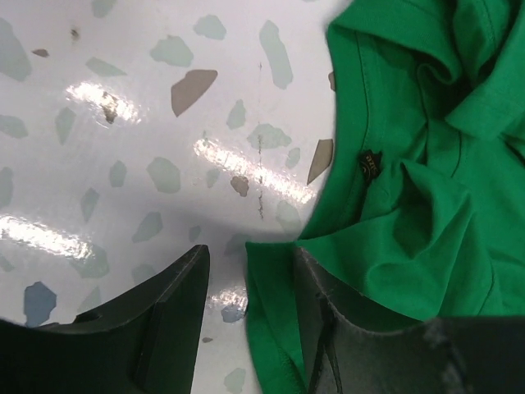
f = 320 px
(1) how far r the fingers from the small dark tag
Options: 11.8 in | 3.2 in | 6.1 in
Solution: 3.2 in
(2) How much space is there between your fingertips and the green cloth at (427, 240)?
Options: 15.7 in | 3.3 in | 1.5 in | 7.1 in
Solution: 3.3 in
